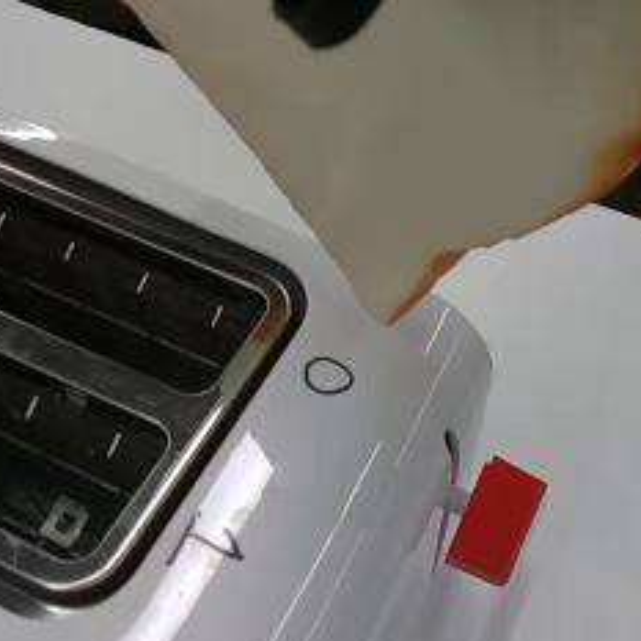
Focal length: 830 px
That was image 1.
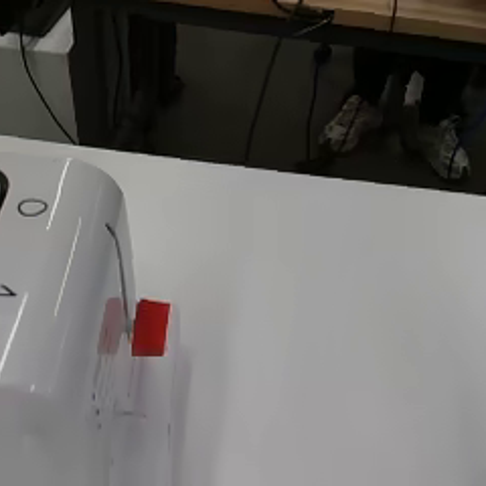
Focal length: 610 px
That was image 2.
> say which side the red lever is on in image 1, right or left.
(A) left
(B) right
B
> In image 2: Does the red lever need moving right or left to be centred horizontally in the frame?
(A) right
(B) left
A
